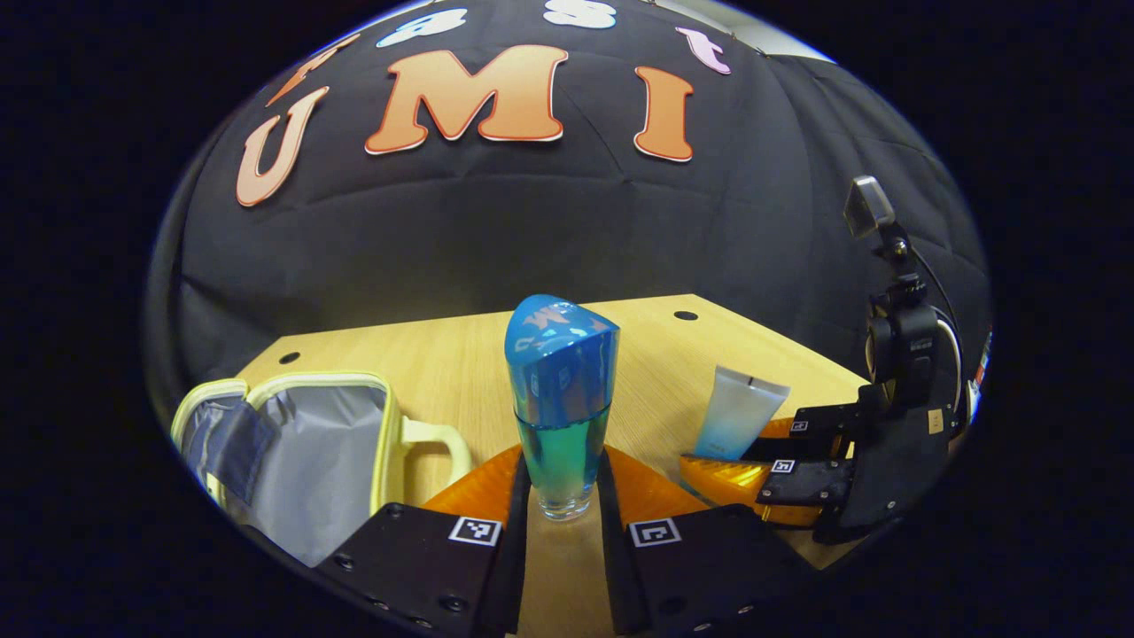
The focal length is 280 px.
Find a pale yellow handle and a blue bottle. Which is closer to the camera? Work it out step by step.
Pale yellow handle: at (419, 432), depth ≈ 23.6 cm
Blue bottle: at (561, 339), depth ≈ 8.3 cm
Compare the depths: 8.3 < 23.6
Closer to the camera: blue bottle
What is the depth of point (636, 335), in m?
0.528
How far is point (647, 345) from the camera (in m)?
0.491
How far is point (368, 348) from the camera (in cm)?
45.7
